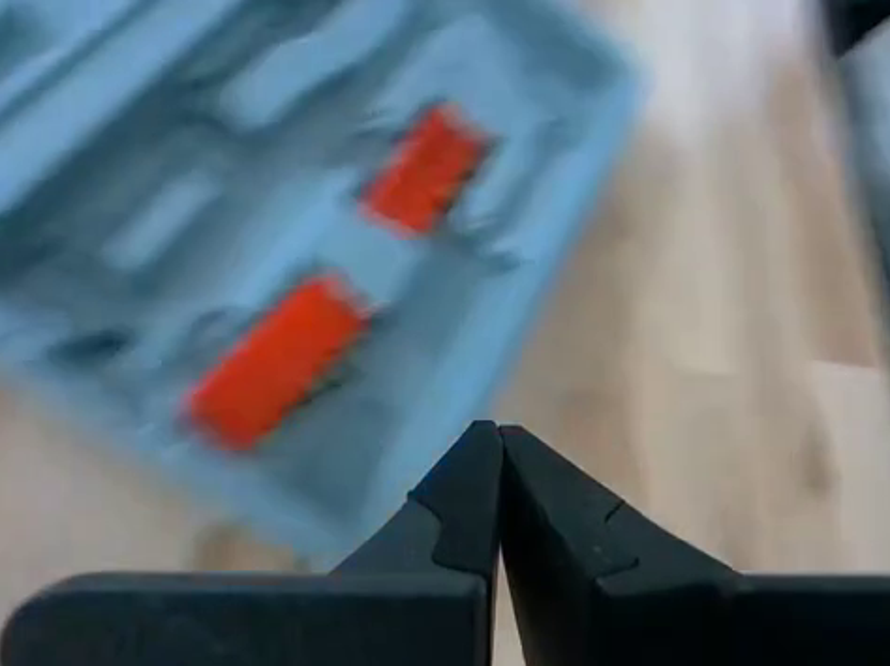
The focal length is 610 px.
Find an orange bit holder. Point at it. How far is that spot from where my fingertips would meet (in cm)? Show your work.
Where the fingertips would meet: at (493, 449), depth: about 11.0 cm
Orange bit holder: at (258, 383), depth: about 15.5 cm
Ahead = object depth - fingertip depth = 15.5 - 11.0 = 4.5 cm
Right of the fingertips: about -5.6 cm
Down from the fingertips: about -0.9 cm
Straight-line distance = sqrt(ahead^2 + right^2 + down^2) = sqrt(4.5^2 + (-5.6)^2 + (-0.9)^2) = 7.2 cm
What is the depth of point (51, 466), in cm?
13.9
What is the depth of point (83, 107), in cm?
15.7
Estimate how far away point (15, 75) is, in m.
0.152
